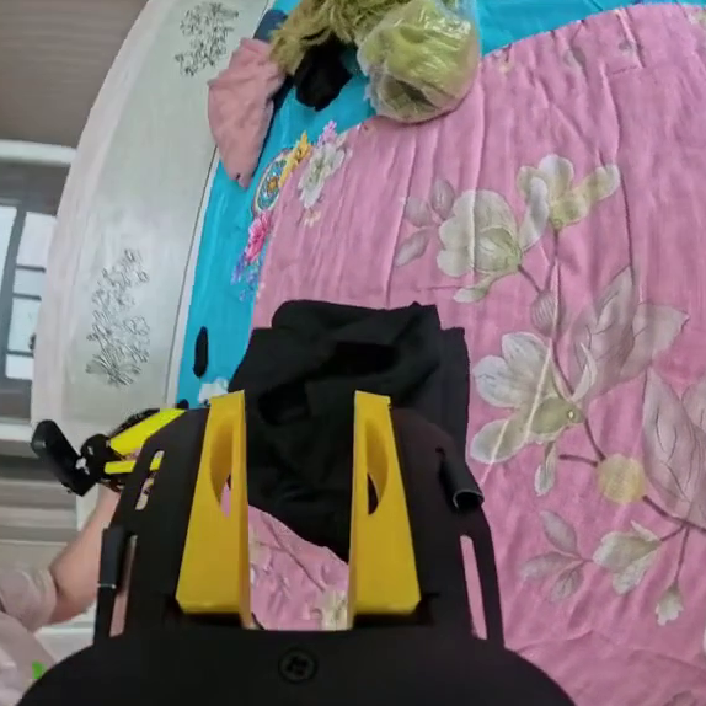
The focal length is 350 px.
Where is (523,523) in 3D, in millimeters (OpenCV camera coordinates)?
(144, 132, 245)

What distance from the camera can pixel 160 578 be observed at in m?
0.052

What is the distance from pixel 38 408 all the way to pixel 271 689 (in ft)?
4.455

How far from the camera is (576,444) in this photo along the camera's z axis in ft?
0.754

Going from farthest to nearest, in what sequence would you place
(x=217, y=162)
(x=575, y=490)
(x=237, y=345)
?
(x=217, y=162) → (x=237, y=345) → (x=575, y=490)

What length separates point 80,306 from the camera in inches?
36.16

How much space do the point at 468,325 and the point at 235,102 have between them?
0.918 meters

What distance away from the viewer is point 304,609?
0.415m

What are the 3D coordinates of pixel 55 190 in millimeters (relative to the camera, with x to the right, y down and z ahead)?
(-1081, -672, 922)

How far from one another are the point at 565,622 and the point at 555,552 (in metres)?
0.059

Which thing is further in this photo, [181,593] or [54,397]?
[54,397]

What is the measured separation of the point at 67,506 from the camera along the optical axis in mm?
1992

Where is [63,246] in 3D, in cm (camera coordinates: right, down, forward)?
(-93.7, -39.2, 86.4)

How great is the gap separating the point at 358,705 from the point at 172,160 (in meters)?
1.379

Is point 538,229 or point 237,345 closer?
point 538,229

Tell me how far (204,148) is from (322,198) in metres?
0.847

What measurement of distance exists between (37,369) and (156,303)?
493mm

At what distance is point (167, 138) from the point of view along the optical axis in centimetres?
99.6

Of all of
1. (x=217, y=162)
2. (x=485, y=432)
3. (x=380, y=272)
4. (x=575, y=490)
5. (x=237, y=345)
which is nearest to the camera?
(x=575, y=490)

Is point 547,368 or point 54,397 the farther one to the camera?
point 54,397

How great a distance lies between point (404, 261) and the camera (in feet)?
1.277

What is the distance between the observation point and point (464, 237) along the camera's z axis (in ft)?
1.075

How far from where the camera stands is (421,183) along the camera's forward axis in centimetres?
38.7
